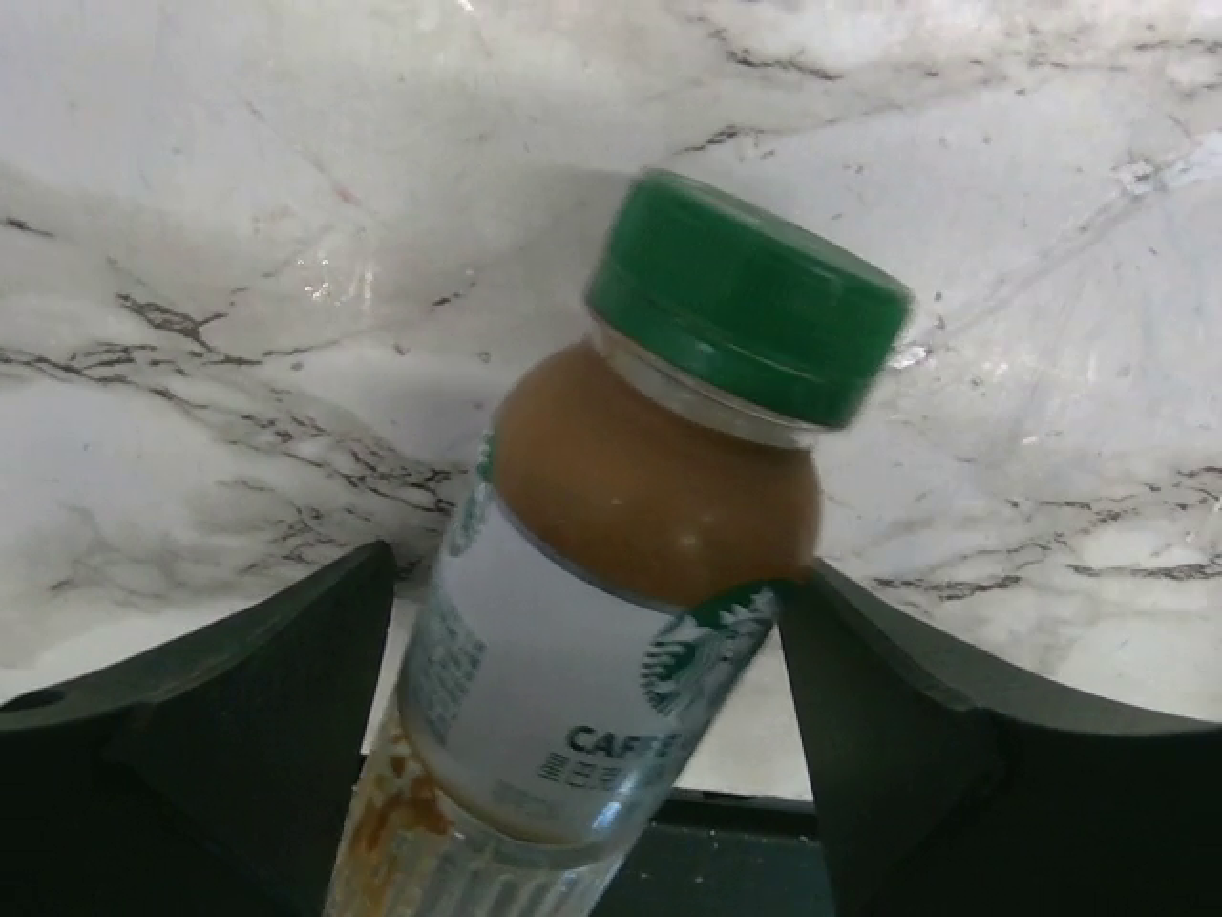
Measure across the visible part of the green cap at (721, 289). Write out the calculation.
True size ≈ 4.1 cm
Opposite edges: (612, 235), (879, 368)
Size in pixels = √((879 - 612)² + (368 - 235)²) = 298 px
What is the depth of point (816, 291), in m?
0.09
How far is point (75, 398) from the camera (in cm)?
13.7
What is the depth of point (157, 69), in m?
0.11
